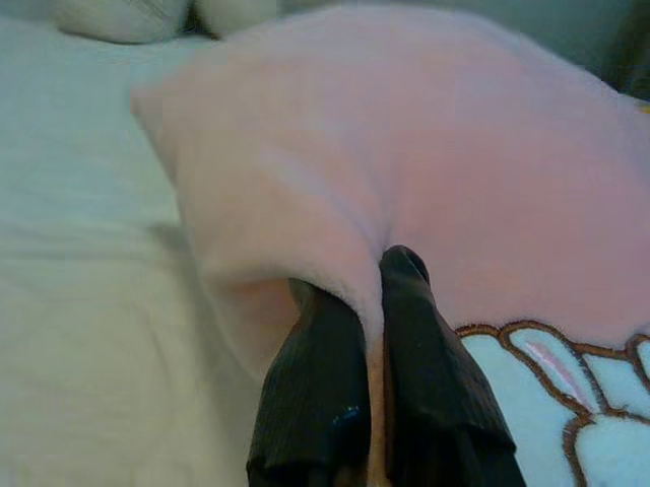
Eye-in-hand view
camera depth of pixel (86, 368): 266 mm
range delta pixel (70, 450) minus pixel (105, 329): -66 mm
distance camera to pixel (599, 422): 100 mm
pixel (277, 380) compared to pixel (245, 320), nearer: Pixel (277, 380)
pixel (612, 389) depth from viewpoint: 108 mm
